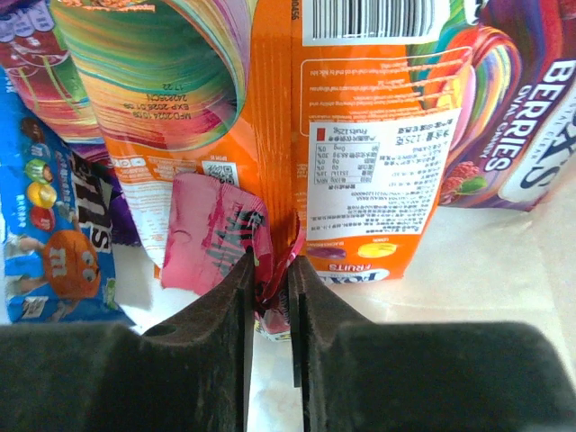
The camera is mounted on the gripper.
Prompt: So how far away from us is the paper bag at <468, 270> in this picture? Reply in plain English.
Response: Around 0.204 m.

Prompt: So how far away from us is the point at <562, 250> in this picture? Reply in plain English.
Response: Around 0.206 m.

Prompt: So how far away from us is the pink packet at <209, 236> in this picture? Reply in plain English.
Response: Around 0.139 m.

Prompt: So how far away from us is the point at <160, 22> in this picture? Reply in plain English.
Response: Around 0.091 m.

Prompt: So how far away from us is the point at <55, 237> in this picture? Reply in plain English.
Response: Around 0.138 m.

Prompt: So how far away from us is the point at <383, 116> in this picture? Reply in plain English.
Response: Around 0.106 m.

